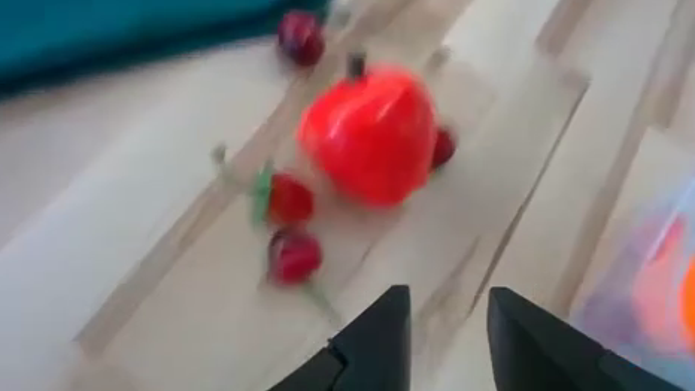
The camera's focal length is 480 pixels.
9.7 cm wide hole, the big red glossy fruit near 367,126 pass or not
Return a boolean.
True
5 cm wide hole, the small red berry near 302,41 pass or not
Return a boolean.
True
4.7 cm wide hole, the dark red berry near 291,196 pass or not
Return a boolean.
True
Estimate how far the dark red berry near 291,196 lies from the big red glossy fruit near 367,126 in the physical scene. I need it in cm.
4.8
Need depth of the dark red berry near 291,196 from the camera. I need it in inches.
8.2
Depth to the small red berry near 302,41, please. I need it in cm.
23.0
